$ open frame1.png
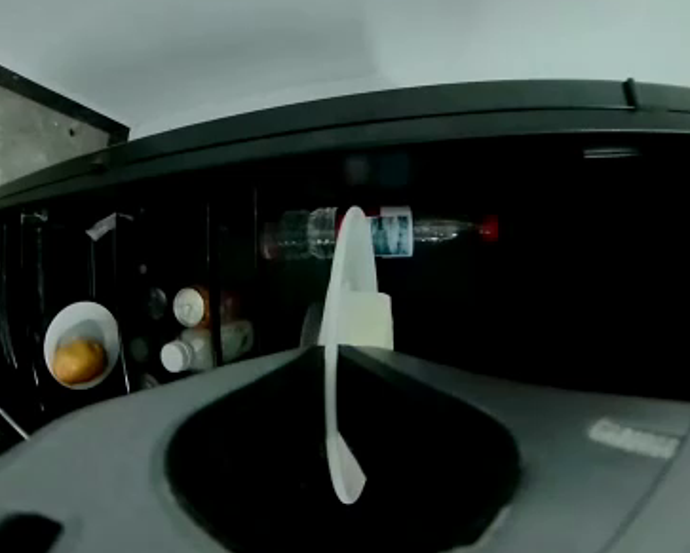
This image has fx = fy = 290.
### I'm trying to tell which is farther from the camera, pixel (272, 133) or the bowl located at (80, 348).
bowl located at (80, 348)

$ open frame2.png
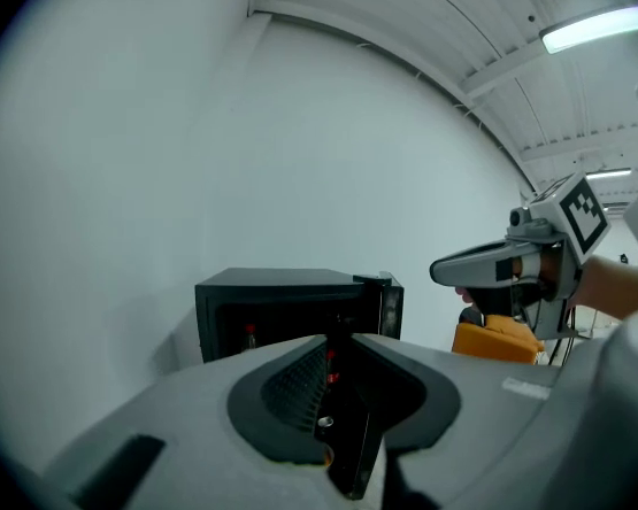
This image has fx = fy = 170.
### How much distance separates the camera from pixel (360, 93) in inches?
31.8

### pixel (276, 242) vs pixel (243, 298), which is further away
pixel (276, 242)

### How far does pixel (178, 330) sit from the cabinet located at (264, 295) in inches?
22.2

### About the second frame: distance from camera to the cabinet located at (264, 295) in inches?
11.9

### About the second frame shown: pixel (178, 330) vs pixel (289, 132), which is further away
pixel (289, 132)

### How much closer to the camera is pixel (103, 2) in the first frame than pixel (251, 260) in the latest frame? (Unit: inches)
17.9

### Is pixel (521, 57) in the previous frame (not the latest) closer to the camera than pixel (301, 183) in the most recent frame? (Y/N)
Y

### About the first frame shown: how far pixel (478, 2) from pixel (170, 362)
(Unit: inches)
26.7

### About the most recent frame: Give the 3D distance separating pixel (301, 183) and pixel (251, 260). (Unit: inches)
15.2

